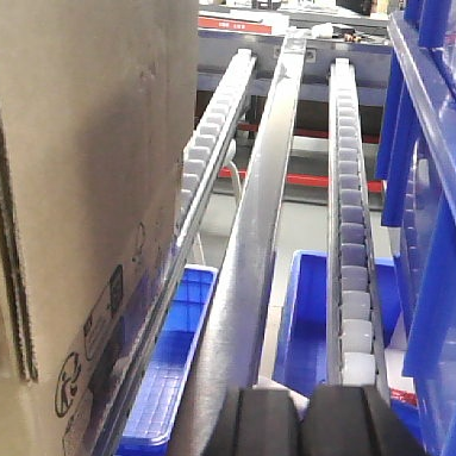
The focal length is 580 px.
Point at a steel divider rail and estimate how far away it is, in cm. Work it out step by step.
Location: (257, 249)
Edges: (215, 285), (268, 300)
Size in pixels = sqrt((268 - 215)^2 + (300 - 285)^2) = 55 px
Physical size: about 4.1 cm
Depth = focal length * physical size / size in pixels = 580 * 4.1 / 55 = 43.2 cm
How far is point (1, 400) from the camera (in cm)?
20.2
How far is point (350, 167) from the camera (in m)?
0.68
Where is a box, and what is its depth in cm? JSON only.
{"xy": [45, 237], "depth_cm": 19.6}
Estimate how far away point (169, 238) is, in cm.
46.4
